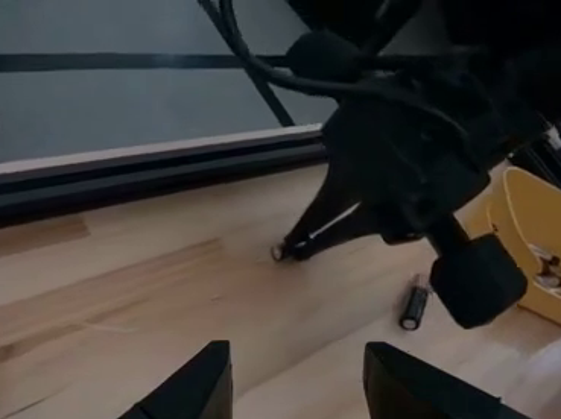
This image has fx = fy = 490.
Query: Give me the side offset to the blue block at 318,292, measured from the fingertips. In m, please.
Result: No blue block in this image.
